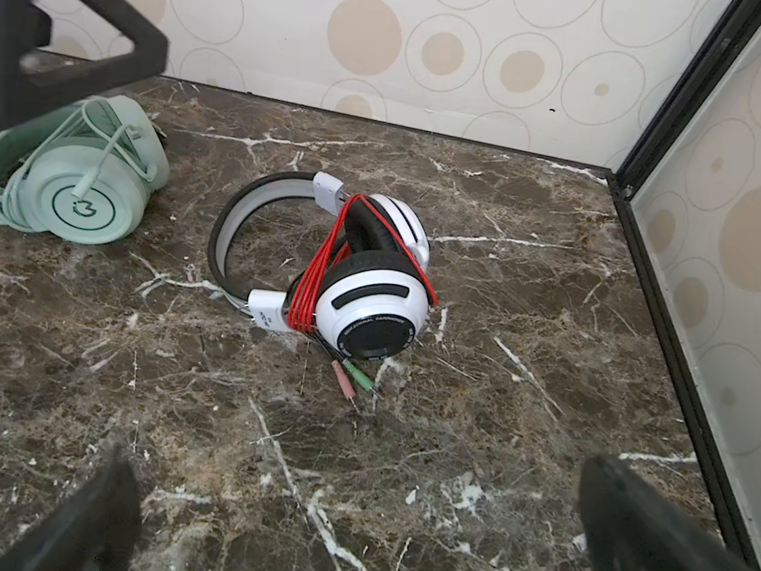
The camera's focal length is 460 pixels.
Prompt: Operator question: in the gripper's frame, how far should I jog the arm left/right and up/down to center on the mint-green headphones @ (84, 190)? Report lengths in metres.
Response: 0.245 m left, 0.073 m down

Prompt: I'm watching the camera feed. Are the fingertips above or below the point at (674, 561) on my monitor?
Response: above

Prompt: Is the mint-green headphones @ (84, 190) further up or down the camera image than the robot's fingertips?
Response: up

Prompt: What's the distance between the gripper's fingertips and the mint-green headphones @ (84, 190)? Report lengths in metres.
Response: approx. 0.406 m

